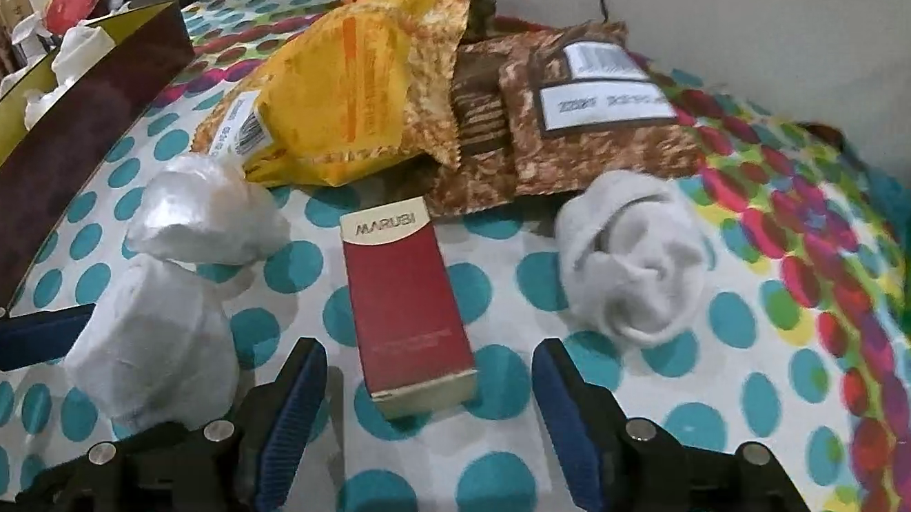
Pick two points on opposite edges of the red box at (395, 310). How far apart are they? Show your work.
Physical size ≈ 2.8 cm
Edge pixels: (354, 320), (454, 297)
Size in the image = √((454 − 354)² + (320 − 297)²) = 103 px
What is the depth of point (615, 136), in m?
0.134
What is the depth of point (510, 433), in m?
0.115
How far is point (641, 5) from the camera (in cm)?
23.4
